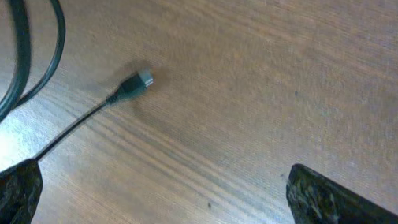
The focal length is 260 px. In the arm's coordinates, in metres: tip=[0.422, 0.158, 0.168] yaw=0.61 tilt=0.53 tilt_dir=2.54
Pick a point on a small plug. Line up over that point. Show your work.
Small plug: at (141, 82)
Where the gripper would land: (200, 125)
Gap right in the image ≈ -0.064 m
Gap up in the image ≈ 0.045 m
Image right, in the arm's axes = (cos(yaw), sin(yaw)) = (cos(0.61), sin(0.61)) = (0.820, 0.573)
Image up, in the arm's axes = (-sin(yaw), cos(yaw)) = (-0.573, 0.820)
Move = gap right × image right + gap up × image up = -0.064 × (0.820, 0.573) + 0.045 × (-0.573, 0.820) = (-0.078, 0.000) m
Target = tip + move = (0.422, 0.158) + (-0.078, 0.000) = (0.344, 0.158) m
Length of the move = √((-0.078)² + 0.000²) = 0.078 m
Lined up already (within 0.02 m)? 0.078 ≥ 0.02, so no
